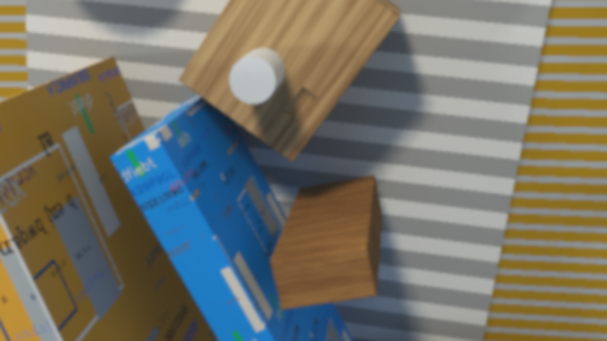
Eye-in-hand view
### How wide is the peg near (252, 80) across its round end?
about 2.2 cm

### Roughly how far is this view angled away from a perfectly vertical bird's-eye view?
about 17°

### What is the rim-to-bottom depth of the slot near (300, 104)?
about 0.3 cm

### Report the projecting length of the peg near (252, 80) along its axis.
about 3.2 cm

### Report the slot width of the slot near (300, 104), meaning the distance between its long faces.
about 0.9 cm

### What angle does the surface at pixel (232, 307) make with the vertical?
about 90°

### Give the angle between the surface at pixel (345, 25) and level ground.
about 0°

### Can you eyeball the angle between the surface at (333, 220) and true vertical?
about 0°

